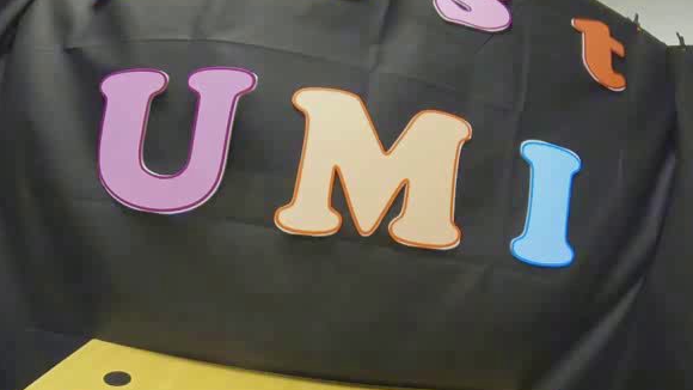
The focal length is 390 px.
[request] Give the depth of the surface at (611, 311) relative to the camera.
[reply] 73.6cm.
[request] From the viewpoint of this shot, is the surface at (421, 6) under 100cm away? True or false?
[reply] True.
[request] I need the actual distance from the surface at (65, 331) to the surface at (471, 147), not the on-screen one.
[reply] 93.4cm.
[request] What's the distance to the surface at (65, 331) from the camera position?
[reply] 62.1cm.
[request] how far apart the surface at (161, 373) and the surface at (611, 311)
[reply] 101.5cm.
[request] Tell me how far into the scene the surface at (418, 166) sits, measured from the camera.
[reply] 65.3cm.
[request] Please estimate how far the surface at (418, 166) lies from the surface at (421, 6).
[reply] 37.1cm.
